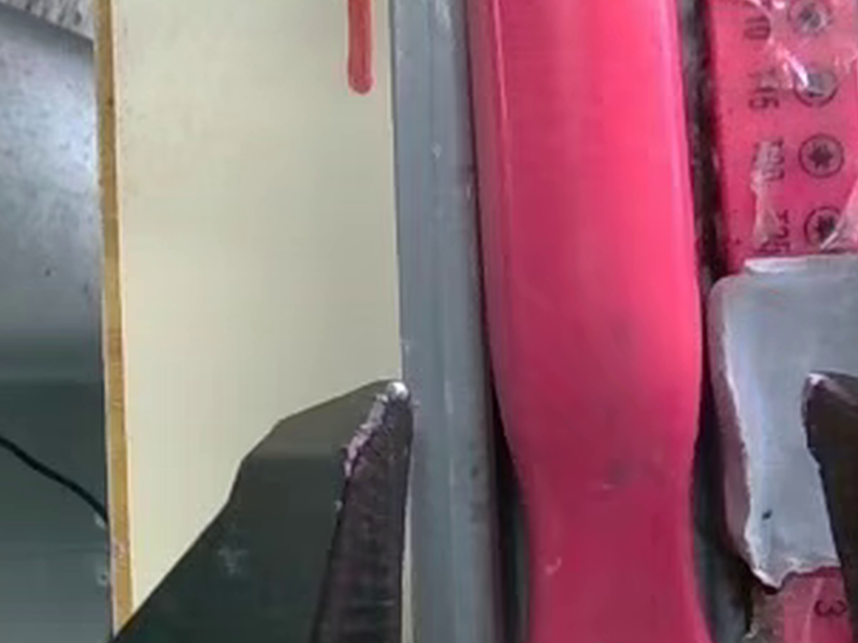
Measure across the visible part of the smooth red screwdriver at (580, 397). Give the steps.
Physical size ≈ 2.0 cm
Edge pixels: (499, 402), (700, 391)
Size in pixels = sqrt((700 - 499)^2 + (402 - 391)^2) = 201 px
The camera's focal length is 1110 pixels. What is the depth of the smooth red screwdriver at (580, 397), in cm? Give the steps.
Depth = focal length * physical size / size in pixels = 1110 * 2.0 / 201 = 11.0 cm
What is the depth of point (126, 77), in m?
0.143
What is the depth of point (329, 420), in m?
0.084
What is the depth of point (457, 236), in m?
0.117
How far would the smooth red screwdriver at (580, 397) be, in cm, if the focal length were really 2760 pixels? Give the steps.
Depth = focal length * physical size / size in pixels = 2760 * 2.0 / 201 = 27.5 cm
